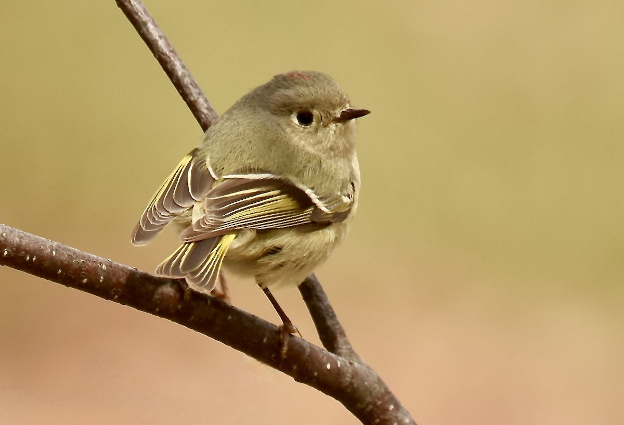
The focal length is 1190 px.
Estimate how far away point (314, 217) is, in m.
0.34
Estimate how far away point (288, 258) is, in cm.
33.3
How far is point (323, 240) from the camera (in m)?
0.35
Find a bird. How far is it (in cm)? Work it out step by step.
Location: (262, 187)
Opposite edges: (176, 277), (348, 99)
Size in the image = sqrt((348 - 176)**2 + (277 - 99)**2) = 248 px
Real size ~ 7.2 cm
Depth = focal length * real size / size in the image = 1190 * 7.2 / 248 = 34.5 cm
